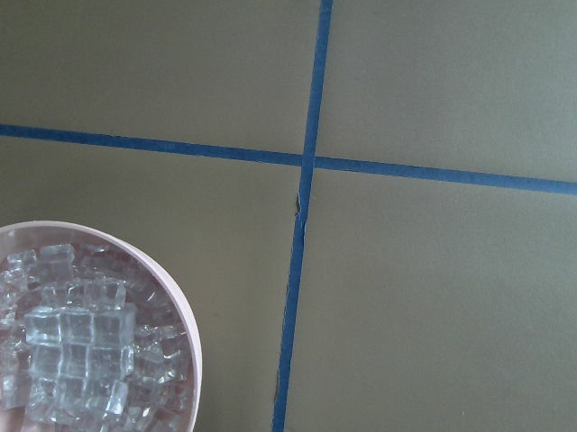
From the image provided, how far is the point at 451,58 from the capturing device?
35.5cm

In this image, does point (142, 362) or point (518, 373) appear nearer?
point (142, 362)

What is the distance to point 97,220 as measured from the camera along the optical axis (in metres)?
0.36

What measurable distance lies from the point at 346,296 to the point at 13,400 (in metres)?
0.27

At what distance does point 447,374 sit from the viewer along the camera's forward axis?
0.35 m

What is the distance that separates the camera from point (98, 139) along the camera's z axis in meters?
0.37

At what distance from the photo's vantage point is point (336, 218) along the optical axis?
0.36 m

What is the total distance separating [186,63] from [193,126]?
0.06 meters

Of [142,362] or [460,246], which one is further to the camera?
[460,246]

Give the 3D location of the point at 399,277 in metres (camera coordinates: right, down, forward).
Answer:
(0.094, 0.054, 0.354)

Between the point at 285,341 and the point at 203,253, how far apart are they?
0.340ft

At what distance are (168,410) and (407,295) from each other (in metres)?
0.21

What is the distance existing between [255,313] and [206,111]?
0.593 ft

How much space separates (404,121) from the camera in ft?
1.17

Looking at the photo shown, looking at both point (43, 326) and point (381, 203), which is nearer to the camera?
point (43, 326)

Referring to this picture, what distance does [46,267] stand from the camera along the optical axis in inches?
12.31

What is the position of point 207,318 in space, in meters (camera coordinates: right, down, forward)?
(-0.070, 0.089, 0.359)

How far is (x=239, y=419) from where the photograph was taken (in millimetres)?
356

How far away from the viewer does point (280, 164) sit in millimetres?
360

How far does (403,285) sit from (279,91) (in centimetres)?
19.8

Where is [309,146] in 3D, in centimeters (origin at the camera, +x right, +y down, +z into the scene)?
(1.7, -5.9, 35.9)
